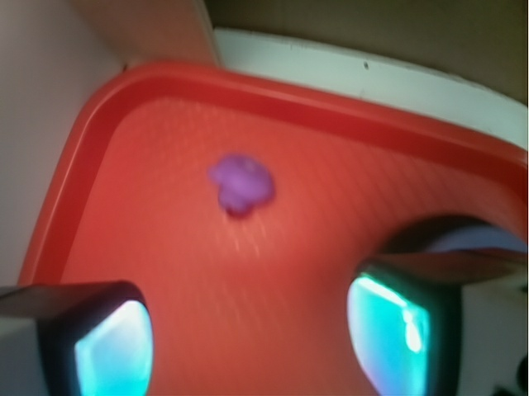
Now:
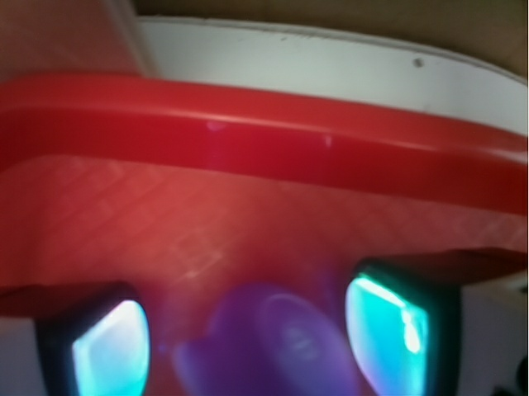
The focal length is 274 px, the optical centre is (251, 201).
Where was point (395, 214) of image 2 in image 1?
[328, 143]
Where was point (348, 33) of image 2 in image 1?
[329, 45]
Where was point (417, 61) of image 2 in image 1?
[366, 64]
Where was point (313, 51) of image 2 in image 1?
[306, 55]
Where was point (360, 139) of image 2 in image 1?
[308, 102]
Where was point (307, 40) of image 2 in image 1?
[304, 49]
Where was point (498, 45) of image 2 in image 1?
[424, 55]
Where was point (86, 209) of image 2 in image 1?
[184, 124]
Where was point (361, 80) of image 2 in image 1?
[329, 73]
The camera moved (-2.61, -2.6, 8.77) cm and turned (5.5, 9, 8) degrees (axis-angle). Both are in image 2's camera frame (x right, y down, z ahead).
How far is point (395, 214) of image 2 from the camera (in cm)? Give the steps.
Match in image 1: (328, 143)
Lens distortion: small
Without the rotation = (328, 143) rotated by (-5.5, -9, -8) degrees = (276, 165)
Shift in x = 276 - 395 = -119 px
Pixels from centre = 276 - 251 = 25 px
Depth = (focal length * move right - pixels from centre * move ahead) / shift = (274 * (-2.61) - 25 * 8.77) / (-119) = (-715.14 - 219.25) / (-119) = -934.39 / (-119) = 7.9 cm
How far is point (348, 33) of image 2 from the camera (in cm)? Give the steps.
Match in image 1: (329, 45)
Lens distortion: too large to triangulate
Depth: about 9.4 cm
